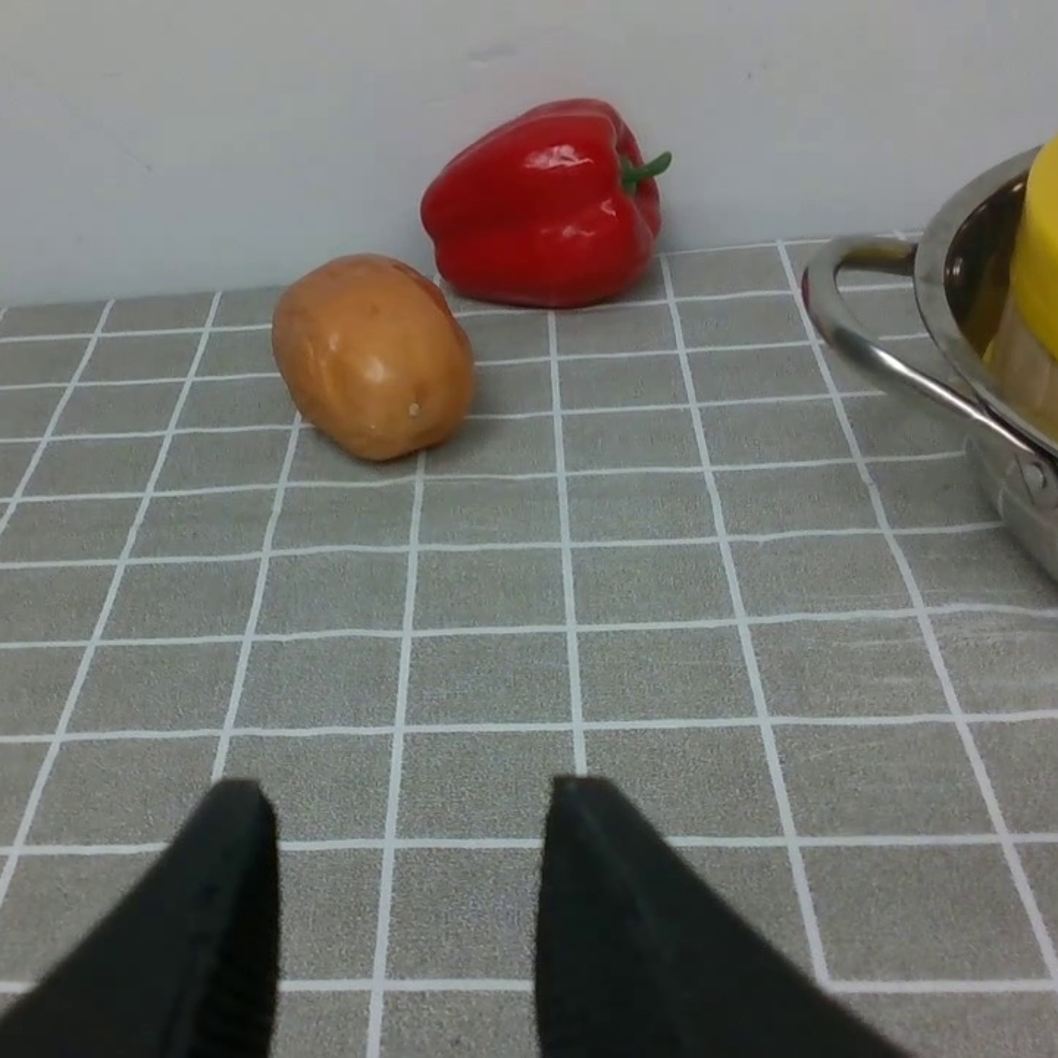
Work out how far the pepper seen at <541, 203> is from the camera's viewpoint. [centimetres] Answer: 48 cm.
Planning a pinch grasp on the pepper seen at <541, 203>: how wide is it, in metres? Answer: 0.09 m.
